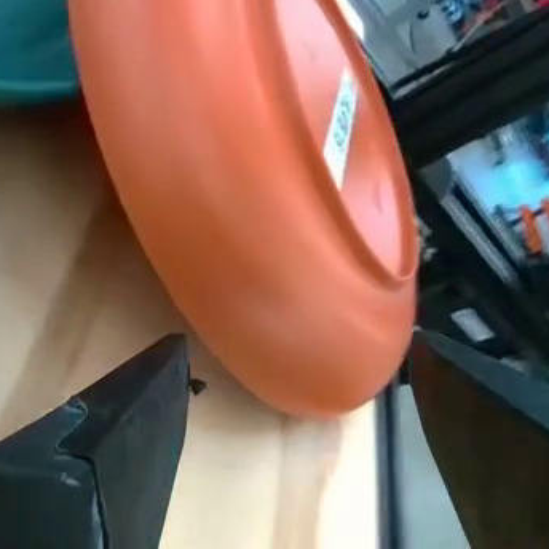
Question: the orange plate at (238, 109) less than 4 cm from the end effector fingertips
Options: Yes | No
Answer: No

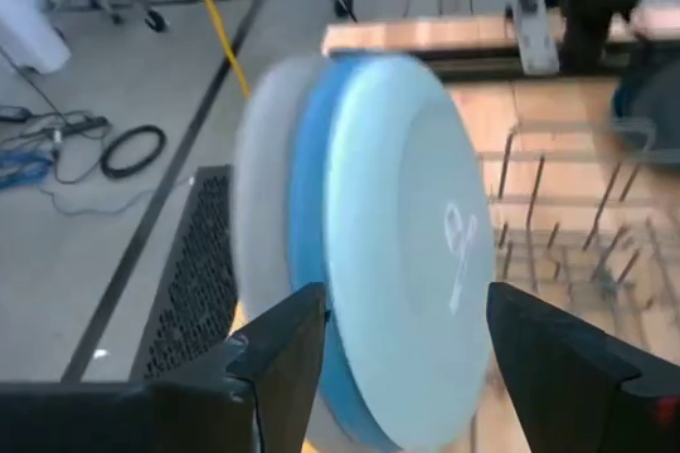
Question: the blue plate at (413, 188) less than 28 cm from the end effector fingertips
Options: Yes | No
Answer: Yes

